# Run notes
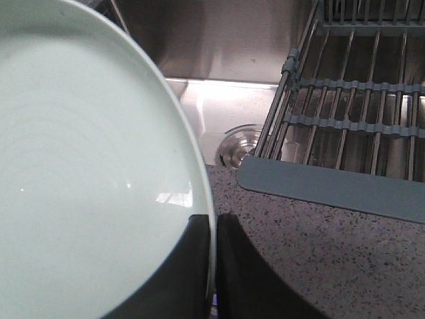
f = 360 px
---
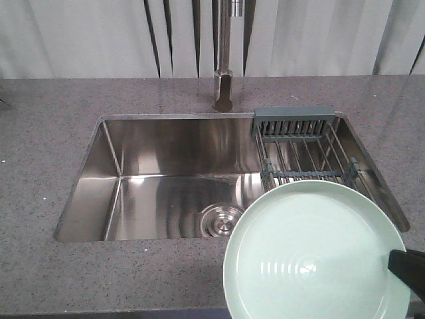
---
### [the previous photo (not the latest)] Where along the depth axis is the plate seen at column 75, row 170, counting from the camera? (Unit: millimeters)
around 158 millimeters

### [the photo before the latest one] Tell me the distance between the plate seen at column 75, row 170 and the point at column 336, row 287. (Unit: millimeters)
around 189 millimeters

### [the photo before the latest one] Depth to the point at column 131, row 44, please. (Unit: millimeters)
around 150 millimeters

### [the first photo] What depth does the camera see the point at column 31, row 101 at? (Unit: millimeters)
around 169 millimeters

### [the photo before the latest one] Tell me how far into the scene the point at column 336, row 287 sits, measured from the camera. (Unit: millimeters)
around 250 millimeters

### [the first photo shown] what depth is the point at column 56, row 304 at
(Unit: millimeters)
around 150 millimeters

